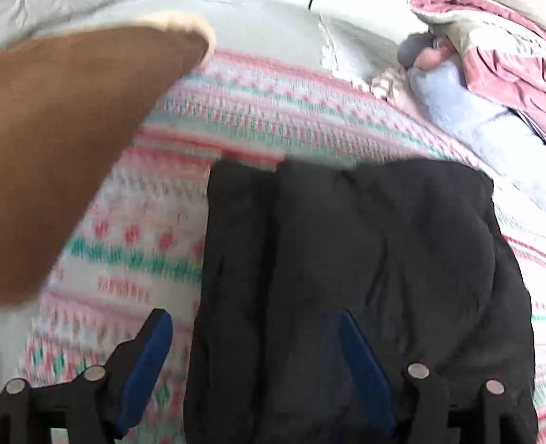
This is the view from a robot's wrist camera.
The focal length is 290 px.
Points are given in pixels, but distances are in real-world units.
Point (250, 105) lies at a distance from point (285, 19) of about 0.687 meters.
Compared with point (360, 76), point (285, 19) is farther from the lens by 0.211 meters.
The actual distance between point (360, 76) and point (166, 37) is close to 0.473 meters.
